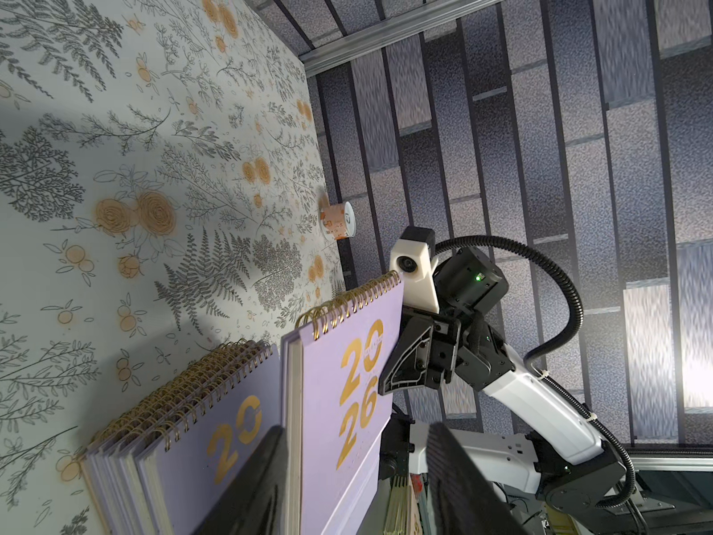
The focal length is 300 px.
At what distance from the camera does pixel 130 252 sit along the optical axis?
0.253 meters

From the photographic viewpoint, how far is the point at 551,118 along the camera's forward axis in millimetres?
658

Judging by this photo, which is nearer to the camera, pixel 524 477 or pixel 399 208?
pixel 524 477

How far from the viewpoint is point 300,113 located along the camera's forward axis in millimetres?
651

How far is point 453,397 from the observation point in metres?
0.812

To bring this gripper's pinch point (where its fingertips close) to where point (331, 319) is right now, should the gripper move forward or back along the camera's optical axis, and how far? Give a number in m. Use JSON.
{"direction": "forward", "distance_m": 0.065}

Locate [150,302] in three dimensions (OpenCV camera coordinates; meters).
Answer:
(-0.182, 0.029, 0.264)

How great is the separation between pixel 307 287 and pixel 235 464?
32.9cm

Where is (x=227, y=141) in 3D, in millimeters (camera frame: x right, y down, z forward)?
(-171, -157, 396)

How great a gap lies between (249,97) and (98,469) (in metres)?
0.453

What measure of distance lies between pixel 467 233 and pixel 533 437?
0.417 metres

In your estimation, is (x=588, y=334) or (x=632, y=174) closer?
(x=632, y=174)

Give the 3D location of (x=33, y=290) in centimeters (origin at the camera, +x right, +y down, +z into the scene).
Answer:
(-20.6, 1.3, 18.9)

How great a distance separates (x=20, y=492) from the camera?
17.2 cm

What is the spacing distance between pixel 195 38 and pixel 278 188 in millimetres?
207

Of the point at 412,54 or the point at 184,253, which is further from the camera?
the point at 412,54

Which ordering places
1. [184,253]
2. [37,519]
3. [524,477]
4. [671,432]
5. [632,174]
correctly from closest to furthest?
1. [37,519]
2. [184,253]
3. [524,477]
4. [632,174]
5. [671,432]

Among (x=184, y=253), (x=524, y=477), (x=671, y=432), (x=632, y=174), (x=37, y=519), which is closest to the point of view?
(x=37, y=519)

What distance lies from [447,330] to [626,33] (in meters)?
0.737

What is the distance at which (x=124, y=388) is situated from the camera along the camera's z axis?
0.769 ft

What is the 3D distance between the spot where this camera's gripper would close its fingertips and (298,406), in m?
0.048

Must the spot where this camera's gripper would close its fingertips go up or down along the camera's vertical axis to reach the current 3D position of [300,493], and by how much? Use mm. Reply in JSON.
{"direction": "down", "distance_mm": 53}

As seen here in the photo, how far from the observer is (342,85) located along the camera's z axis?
0.767 metres

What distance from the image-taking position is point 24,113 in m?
0.197

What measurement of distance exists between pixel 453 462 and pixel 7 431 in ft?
0.815

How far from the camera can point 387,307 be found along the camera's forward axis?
0.240m

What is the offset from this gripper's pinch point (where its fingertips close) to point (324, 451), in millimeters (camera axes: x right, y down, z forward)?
(-17, 48, 75)
